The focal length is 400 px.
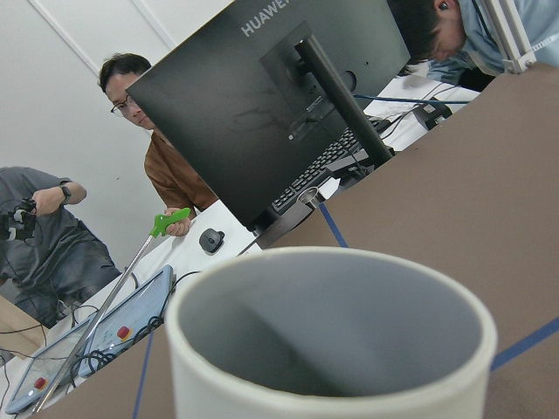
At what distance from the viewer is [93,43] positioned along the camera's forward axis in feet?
7.36

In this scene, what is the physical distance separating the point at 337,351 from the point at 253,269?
0.05m

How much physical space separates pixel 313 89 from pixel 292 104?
5.5cm

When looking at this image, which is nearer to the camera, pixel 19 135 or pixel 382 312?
pixel 382 312

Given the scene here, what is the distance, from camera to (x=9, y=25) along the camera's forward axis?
6.986ft

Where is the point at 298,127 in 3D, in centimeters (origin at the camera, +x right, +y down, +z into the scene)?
(3.4, -15.5, 77.1)

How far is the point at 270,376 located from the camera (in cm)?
15.7

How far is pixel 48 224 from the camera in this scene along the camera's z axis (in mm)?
1784

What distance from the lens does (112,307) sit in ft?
3.94

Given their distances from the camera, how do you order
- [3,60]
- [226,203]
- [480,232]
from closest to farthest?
1. [480,232]
2. [226,203]
3. [3,60]

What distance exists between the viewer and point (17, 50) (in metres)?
2.19

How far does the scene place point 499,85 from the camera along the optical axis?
64.2cm

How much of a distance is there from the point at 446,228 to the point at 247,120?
392 millimetres

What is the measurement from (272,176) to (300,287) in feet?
2.05

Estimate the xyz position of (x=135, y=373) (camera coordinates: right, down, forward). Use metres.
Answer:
(-0.248, 0.283, 0.690)

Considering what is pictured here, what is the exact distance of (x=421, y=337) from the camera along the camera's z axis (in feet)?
0.45

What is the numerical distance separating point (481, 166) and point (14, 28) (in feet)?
8.20

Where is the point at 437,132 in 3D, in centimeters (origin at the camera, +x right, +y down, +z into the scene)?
(25.4, -12.3, 65.6)

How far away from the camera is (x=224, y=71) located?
683mm

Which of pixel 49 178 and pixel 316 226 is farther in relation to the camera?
pixel 49 178

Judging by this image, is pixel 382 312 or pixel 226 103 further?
pixel 226 103

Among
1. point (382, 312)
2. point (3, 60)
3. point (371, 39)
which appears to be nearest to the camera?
point (382, 312)

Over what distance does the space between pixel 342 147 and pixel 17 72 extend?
7.009 ft
